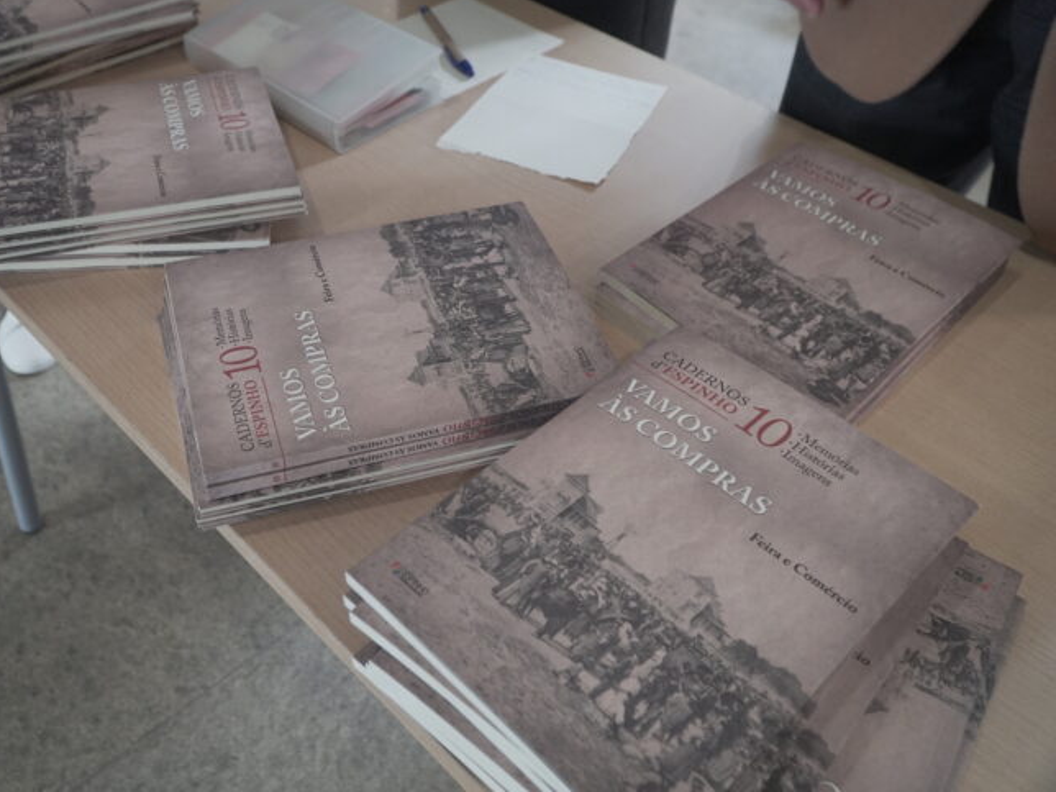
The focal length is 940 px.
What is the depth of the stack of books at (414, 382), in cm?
63.3
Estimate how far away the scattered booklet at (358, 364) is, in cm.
63.3
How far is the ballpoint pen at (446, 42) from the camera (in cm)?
97.6
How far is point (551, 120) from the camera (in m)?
0.886
